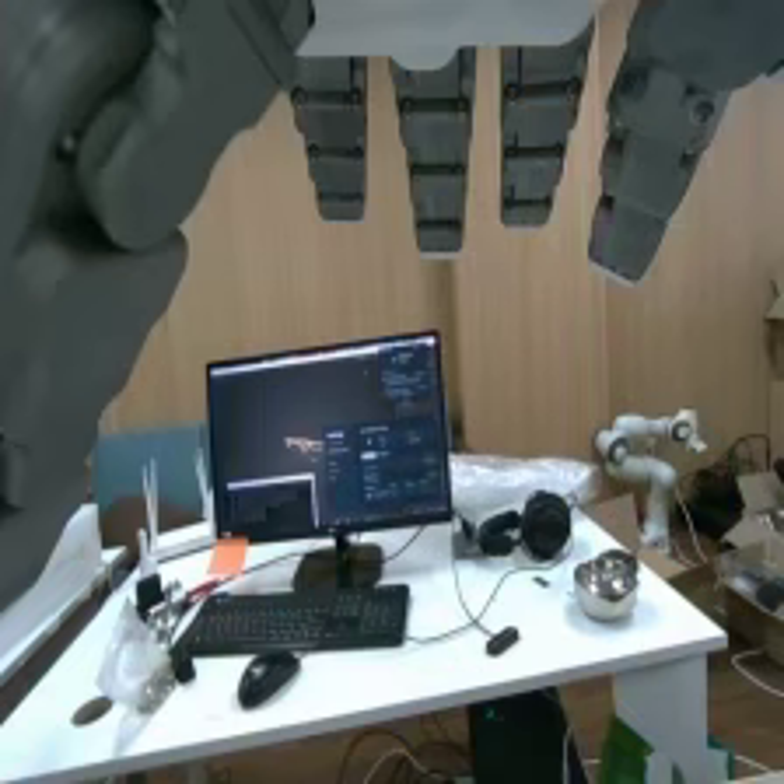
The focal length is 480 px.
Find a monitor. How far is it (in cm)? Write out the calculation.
Position in the image: (337, 442)
Opposite edges: (210, 456), (447, 435)
Apparent span = √((447 − 210)² + (456 − 435)²) = 238 px
True span ≈ 54.9 cm
Distance = focal length × true span ÷ apparent span = 480 × 54.9 ÷ 238 = 110.7 cm
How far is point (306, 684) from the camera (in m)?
0.802
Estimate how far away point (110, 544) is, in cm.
201.3
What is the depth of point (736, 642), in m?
1.998
